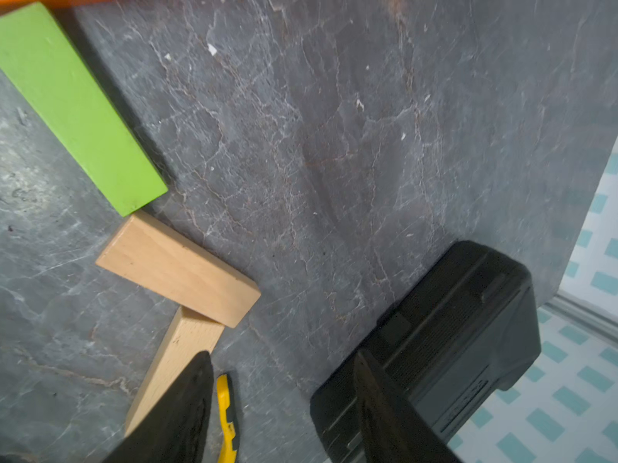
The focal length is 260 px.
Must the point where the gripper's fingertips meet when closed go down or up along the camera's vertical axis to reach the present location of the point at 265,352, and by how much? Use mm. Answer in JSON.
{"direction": "down", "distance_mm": 46}

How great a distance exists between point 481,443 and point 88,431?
46.2 cm

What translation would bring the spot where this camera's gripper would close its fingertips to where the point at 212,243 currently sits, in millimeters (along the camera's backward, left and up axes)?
(-62, 52, 41)

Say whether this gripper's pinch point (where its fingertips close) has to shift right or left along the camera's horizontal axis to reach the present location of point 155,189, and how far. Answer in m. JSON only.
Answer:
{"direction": "left", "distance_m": 0.066}

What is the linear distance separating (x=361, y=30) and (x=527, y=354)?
37.0cm

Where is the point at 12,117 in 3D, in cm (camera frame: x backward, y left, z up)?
(-9.5, 12.4, 4.4)

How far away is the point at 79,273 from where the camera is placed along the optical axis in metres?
0.128

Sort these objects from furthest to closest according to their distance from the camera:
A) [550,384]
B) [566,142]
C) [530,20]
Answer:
[550,384], [566,142], [530,20]

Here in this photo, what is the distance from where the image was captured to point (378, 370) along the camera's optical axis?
0.085 m

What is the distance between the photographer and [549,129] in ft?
0.981

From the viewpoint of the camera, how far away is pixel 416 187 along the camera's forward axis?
0.230 m

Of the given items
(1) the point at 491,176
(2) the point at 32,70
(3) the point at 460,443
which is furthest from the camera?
(3) the point at 460,443

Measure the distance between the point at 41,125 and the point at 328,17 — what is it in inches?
5.90

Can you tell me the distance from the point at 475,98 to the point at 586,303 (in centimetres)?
52.0

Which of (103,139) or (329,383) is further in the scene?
(329,383)

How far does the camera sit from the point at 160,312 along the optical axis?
0.159 metres

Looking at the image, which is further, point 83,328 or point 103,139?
point 83,328

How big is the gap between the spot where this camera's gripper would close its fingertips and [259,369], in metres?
0.143

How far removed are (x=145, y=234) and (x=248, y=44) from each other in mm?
104

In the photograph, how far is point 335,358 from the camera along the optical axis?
0.266m

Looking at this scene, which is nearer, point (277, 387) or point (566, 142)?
point (277, 387)

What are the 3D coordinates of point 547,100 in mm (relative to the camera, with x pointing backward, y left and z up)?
(-278, -234, 122)

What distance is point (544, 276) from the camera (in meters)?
0.463

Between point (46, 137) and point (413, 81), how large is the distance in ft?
0.705

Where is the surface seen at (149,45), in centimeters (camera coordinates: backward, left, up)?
(-10.8, 7.2, 7.8)

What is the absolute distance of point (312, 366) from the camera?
0.831 ft

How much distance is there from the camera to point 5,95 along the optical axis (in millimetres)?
92
